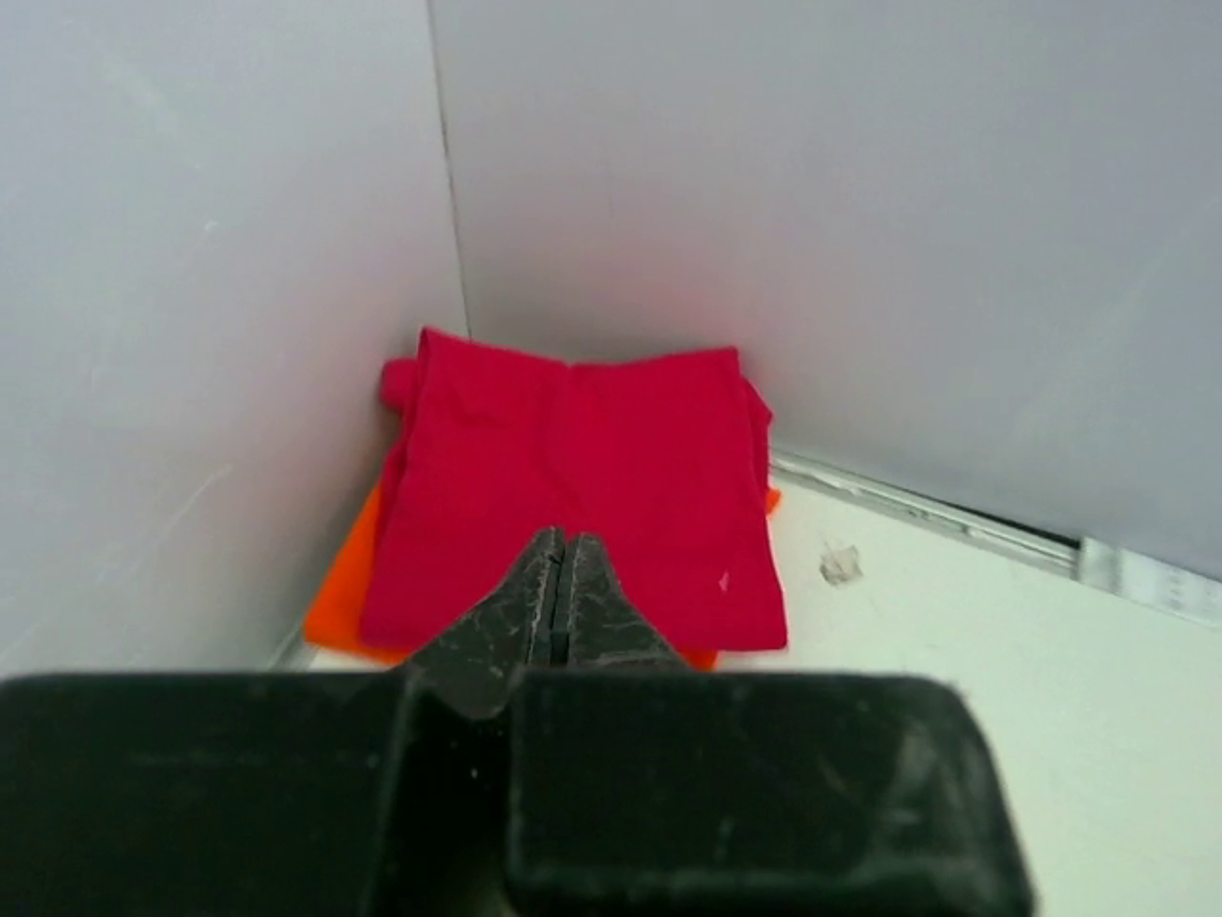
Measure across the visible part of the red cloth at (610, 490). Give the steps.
Physical span: about 23.0 cm
Edge pixels: (384, 488), (766, 492)
Span in the image = sqrt((766 - 384)^2 + (492 - 488)^2) = 382 px
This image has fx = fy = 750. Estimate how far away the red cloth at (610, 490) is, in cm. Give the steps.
Depth = focal length * physical span / span in the image = 750 * 23.0 / 382 = 45.2 cm
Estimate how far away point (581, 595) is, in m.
0.107
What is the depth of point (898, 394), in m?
0.469
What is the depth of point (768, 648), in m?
0.390
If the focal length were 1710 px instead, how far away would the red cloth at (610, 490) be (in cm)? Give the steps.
Depth = focal length * physical span / span in the image = 1710 * 23.0 / 382 = 103.0 cm
